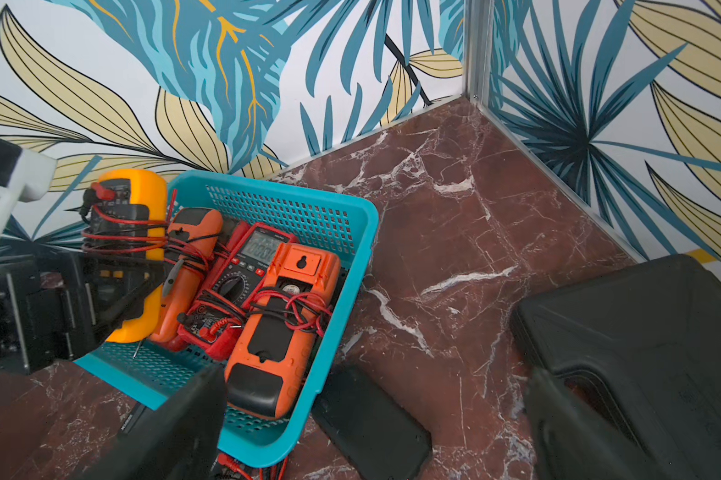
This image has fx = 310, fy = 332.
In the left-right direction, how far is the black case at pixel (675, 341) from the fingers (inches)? Right 10.7 inches
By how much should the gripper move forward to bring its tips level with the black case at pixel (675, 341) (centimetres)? About 13.6 centimetres
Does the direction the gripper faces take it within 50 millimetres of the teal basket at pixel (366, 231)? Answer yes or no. No
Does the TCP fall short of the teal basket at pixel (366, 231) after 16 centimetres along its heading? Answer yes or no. Yes
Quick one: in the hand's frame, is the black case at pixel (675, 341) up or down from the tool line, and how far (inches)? Down 5.3 inches
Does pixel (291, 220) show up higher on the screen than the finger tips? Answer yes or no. Yes
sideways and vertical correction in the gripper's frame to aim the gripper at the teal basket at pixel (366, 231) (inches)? Left 0.3 inches and down 3.8 inches
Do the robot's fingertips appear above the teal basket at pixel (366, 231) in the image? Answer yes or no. No
